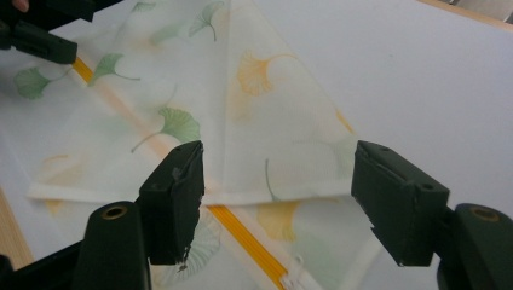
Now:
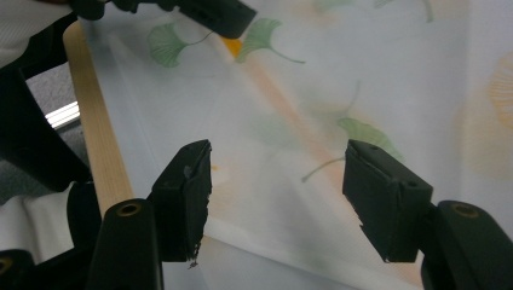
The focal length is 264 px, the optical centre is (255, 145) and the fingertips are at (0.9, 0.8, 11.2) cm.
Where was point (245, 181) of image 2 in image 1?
[91, 161]
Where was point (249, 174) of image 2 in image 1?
[95, 156]
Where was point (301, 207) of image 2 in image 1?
[131, 168]
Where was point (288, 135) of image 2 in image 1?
[124, 126]
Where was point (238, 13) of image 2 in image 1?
[61, 45]
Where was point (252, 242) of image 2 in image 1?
[93, 196]
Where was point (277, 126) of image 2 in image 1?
[117, 122]
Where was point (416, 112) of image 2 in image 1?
[208, 97]
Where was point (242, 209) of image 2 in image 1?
[88, 178]
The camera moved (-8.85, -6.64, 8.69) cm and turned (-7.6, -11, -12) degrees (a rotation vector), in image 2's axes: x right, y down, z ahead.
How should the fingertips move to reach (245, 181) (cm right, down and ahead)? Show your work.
In image 1: (91, 161)
Lens distortion: small
Without the rotation = (91, 161) rotated by (7.6, 11, 12) degrees = (157, 100)
Disparity in x = 157 − 245 = -88 px
Pixels from centre = 157 − 255 = -98 px
Depth = (focal length × move right − pixels from centre × move ahead) ÷ disparity = (264 × (-8.85) − (-98) × 8.69) ÷ (-88) = (-2336.4 − (-851.62)) ÷ (-88) = -1484.78 ÷ (-88) = 16.9 cm
Right of the camera = (x − centre x) × depth ÷ focal length = (245 − 255) × 16.9 ÷ 264 = -0.6 cm
Down from the camera = (y − centre y) × depth ÷ focal length = (181 − 145) × 16.9 ÷ 264 = 2.3 cm
From the fingertips = (right, down, depth) − fingertips = (-0.6, 2.3, 16.9) − (0.9, 0.8, 11.2) = (-1.5, 1.5, 5.7) cm
Between the fingers? no
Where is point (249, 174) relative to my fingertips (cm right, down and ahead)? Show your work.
In image 1: (95, 156)
Lens distortion: small
Without the rotation = (95, 156) rotated by (7.6, 11, 12) degrees = (161, 96)
Disparity in x = 161 − 249 = -88 px
Pixels from centre = 161 − 255 = -94 px
Depth = (focal length × move right − pixels from centre × move ahead) ÷ disparity = (264 × (-8.85) − (-94) × 8.69) ÷ (-88) = (-2336.4 − (-816.86)) ÷ (-88) = -1519.54 ÷ (-88) = 17.3 cm
Right of the camera = (x − centre x) × depth ÷ focal length = (249 − 255) × 17.3 ÷ 264 = -0.4 cm
Down from the camera = (y − centre y) × depth ÷ focal length = (174 − 145) × 17.3 ÷ 264 = 1.9 cm
From the fingertips = (right, down, depth) − fingertips = (-0.4, 1.9, 17.3) − (0.9, 0.8, 11.2) = (-1.3, 1.1, 6.1) cm
Between the fingers? no
